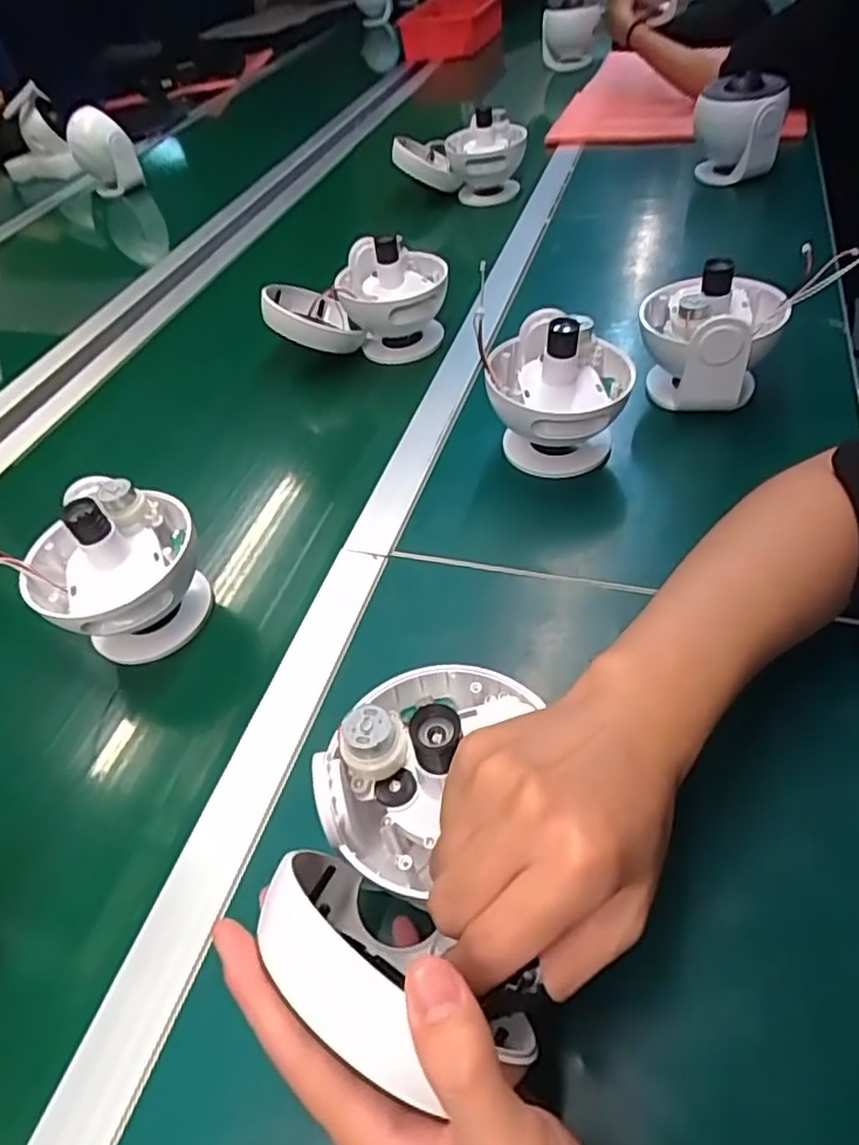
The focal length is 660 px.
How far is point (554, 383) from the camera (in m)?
0.497
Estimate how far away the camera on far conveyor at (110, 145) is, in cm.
118.8
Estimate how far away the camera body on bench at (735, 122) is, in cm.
92.2
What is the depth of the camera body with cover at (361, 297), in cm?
71.3
